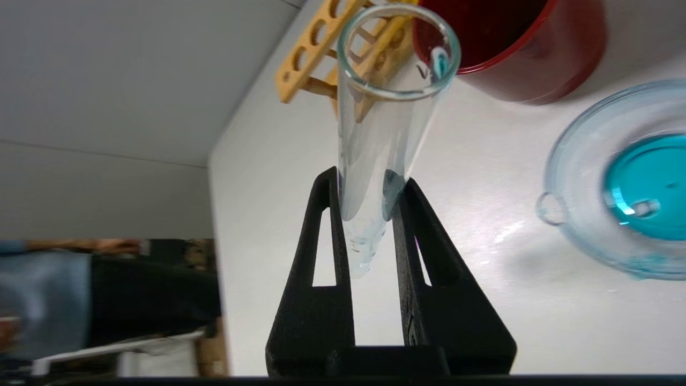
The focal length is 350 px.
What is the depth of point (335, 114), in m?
0.41
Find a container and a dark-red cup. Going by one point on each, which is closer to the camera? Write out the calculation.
Container: at (567, 160), depth ≈ 21.7 cm
Dark-red cup: at (514, 48), depth ≈ 16.0 cm
Depths: 16.0 < 21.7
Closer to the camera: dark-red cup
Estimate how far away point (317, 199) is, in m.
0.12
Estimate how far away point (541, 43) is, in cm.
16.1
